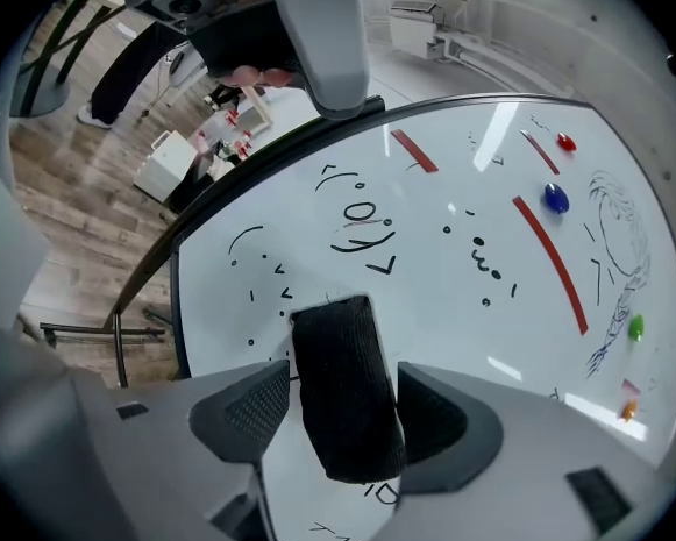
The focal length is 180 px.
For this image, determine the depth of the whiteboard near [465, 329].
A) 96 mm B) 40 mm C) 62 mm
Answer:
A)
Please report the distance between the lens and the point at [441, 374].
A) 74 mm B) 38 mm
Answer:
A)
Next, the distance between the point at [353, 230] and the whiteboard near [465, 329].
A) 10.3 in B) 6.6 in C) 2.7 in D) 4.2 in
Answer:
D)
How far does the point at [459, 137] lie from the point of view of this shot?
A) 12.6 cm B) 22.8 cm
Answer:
A)
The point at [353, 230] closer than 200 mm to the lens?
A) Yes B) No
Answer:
A)
